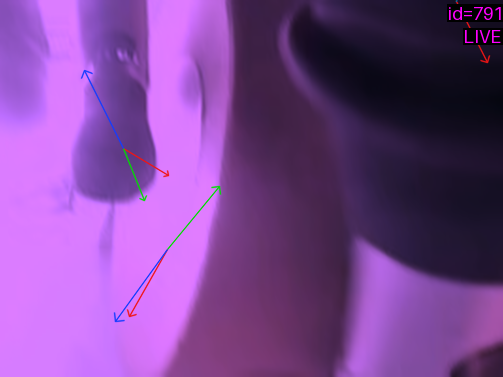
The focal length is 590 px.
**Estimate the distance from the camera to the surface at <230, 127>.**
9.2 cm

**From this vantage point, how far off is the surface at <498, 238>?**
6.6 cm

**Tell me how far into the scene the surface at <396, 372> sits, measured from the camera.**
8.6 cm

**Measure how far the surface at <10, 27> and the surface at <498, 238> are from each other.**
9.9 cm

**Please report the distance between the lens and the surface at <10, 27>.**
11.7 cm

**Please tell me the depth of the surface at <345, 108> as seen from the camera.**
6.3 cm

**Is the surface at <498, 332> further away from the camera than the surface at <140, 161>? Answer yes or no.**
no

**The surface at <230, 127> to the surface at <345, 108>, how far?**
3.2 cm

